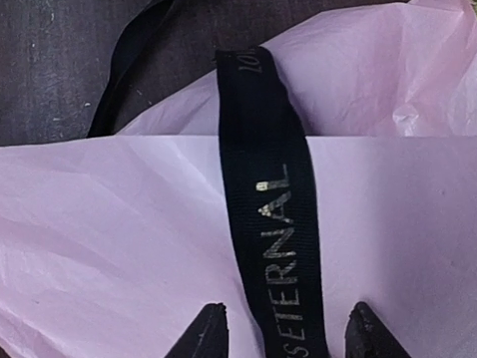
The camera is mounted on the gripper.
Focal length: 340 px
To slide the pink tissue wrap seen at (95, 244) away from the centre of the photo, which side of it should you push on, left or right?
right
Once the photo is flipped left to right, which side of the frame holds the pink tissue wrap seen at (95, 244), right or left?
right
